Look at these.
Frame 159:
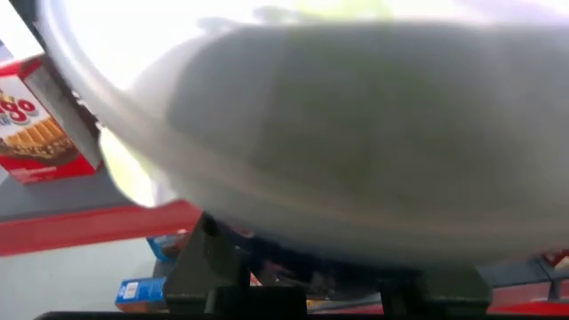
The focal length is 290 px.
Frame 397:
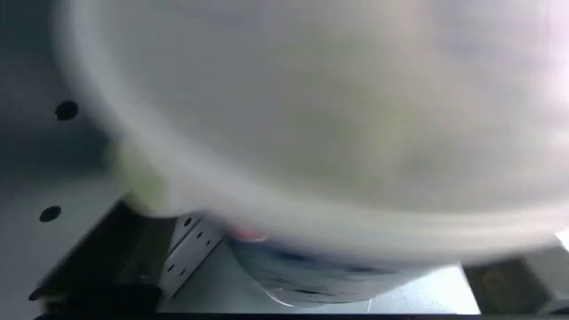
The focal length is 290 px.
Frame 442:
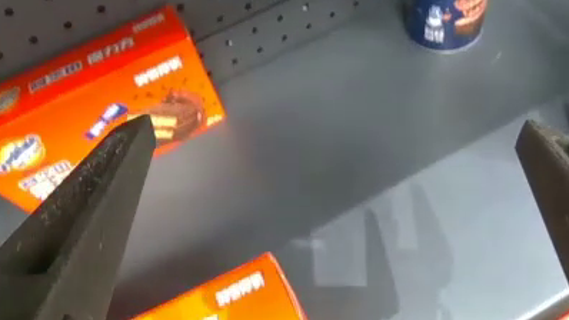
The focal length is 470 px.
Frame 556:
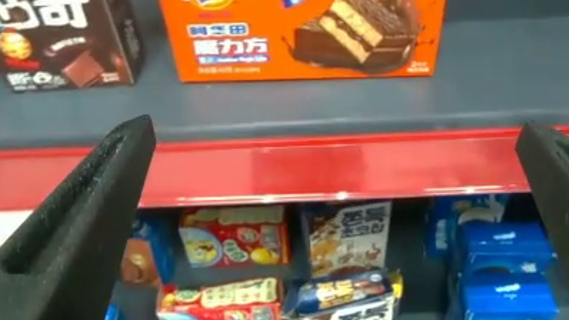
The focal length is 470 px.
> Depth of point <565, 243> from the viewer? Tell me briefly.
Its depth is about 10.1 centimetres.
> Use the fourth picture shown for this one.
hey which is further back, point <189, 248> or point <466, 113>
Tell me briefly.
The more distant is point <189, 248>.
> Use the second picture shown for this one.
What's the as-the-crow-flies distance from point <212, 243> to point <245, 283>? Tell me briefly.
roughly 3.5 centimetres
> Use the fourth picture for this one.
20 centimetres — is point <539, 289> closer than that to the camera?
No
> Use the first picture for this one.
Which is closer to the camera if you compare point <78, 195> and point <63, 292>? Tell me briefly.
Should be point <78, 195>.
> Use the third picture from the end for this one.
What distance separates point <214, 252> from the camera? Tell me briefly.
20.9 centimetres from the camera.
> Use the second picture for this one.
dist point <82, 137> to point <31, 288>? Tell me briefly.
Best guess: 5.9 centimetres.
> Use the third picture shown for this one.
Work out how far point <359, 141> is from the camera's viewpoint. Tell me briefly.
It's about 37.4 centimetres away.
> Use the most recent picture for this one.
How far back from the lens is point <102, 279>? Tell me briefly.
Somewhere near 9.4 centimetres.
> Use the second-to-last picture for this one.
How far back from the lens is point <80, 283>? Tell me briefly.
I'd estimate 8.5 centimetres.
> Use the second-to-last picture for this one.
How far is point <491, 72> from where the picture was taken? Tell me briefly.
Somewhere near 39.0 centimetres.
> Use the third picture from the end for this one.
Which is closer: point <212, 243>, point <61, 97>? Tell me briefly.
Pretty sure it's point <61, 97>.
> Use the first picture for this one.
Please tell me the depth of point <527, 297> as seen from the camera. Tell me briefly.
Depth: 62.2 centimetres.
